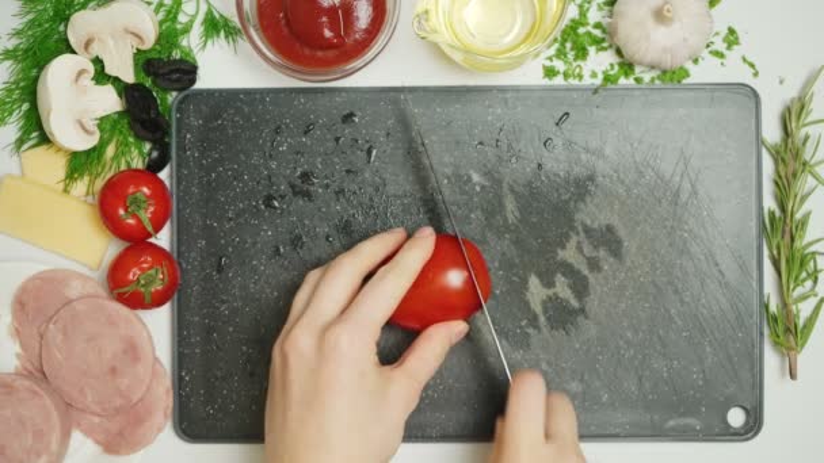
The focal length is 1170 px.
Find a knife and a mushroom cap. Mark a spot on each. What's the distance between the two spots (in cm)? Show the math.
Knife: at (464, 247), depth: about 68.6 cm
Mushroom cap: at (73, 102), depth: about 72.0 cm
Gap across the image: about 25.5 cm
Depth gap = 72.0 - 68.6 = 3.4 cm
Distance = sqrt(gap across the image^2 + depth gap^2) = sqrt(25.5^2 + 3.4^2) = 25.7 cm
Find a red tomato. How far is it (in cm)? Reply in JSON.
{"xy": [445, 287], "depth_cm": 67.6}
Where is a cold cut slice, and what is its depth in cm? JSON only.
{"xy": [98, 355], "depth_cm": 71.7}
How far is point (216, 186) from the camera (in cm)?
73.7
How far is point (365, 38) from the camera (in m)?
0.698
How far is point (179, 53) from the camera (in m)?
0.733
